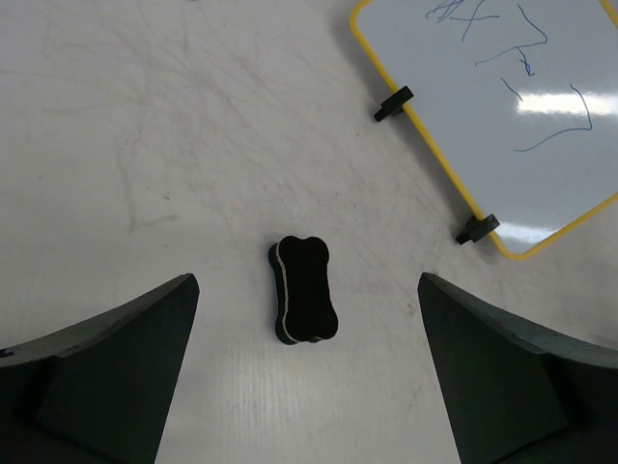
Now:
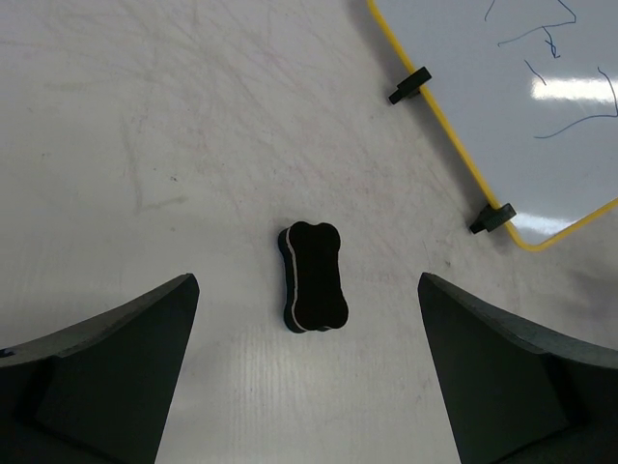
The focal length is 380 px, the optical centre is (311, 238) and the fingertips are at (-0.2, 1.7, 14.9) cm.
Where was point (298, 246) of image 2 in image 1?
[288, 259]
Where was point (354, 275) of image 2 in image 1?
[344, 288]
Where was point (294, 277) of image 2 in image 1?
[285, 290]
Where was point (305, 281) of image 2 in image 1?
[295, 294]
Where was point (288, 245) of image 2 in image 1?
[278, 259]
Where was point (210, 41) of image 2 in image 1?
[200, 65]
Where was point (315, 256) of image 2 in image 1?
[304, 269]
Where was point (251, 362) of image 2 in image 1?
[244, 373]
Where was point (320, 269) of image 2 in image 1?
[310, 282]
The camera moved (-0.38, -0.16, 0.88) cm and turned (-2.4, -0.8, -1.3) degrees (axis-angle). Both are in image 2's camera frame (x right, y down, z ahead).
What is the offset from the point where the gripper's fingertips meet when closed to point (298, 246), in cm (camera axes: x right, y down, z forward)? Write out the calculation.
In image 1: (288, 259)
Lens distortion: small
Without the rotation = (288, 259) rotated by (2.4, 0.8, 1.3) degrees = (293, 243)
Parallax in x = 293 − 298 = -5 px, too small to triangulate
Estimated depth ≈ 24.4 cm
Right of the camera = (x − centre x) × depth / focal length = (298 − 311) × 24.4 / 380 = -0.8 cm
Down from the camera = (y − centre y) × depth / focal length = (246 − 238) × 24.4 / 380 = 0.5 cm
From the fingertips = (right, down, depth) − fingertips = (-0.8, 0.5, 24.4) − (-0.2, 1.7, 14.9) = (-0.6, -1.2, 9.5) cm
Is that point where the fingertips would close? no
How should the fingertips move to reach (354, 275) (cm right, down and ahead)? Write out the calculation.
In image 1: (344, 288)
Lens distortion: small
Without the rotation = (344, 288) rotated by (2.4, 0.8, 1.3) degrees = (348, 273)
Parallax in x = 348 − 354 = -6 px, too small to triangulate
Estimated depth ≈ 28.2 cm
Right of the camera = (x − centre x) × depth / focal length = (354 − 311) × 28.2 / 380 = 3.2 cm
Down from the camera = (y − centre y) × depth / focal length = (275 − 238) × 28.2 / 380 = 2.7 cm
From the fingertips = (right, down, depth) − fingertips = (3.2, 2.7, 28.2) − (-0.2, 1.7, 14.9) = (3.4, 1.0, 13.3) cm
Is that point where the fingertips would close? no
